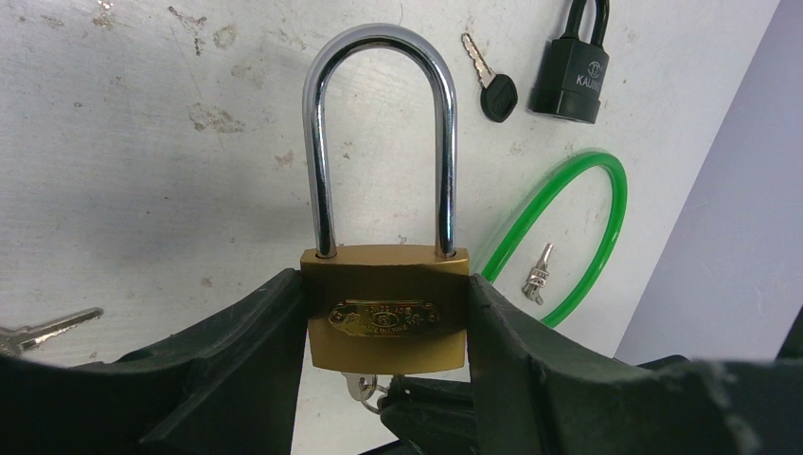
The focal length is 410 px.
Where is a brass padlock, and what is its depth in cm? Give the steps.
Position in the image: (385, 289)
Opposite edges: (312, 199), (455, 199)
Span in the image = 455 - 312 = 143 px
Physical span ≈ 4.6 cm
Depth = focal length × physical span / span in the image = 410 × 4.6 / 143 = 13.2 cm
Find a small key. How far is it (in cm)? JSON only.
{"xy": [500, 95], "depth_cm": 25.7}
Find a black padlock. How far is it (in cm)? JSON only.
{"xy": [567, 89], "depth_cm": 26.7}
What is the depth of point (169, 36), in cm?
14.7
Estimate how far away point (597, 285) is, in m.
0.49
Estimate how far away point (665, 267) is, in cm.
63.8
